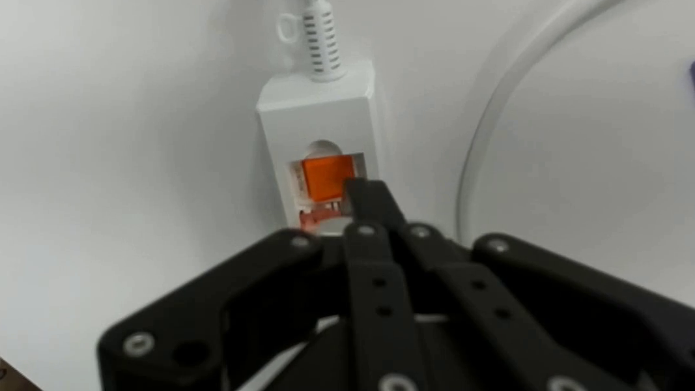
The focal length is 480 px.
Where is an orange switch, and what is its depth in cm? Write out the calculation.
Location: (328, 170)
Edge pixels: (306, 181), (353, 175)
Size in pixels = √((353 - 306)² + (181 - 175)²) = 47 px
True size ≈ 2.0 cm
Distance = focal length · true size / size in pixels = 480 · 2.0 / 47 = 20.4 cm
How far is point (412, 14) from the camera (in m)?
0.204
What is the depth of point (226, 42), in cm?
22.2
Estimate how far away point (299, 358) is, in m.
0.086
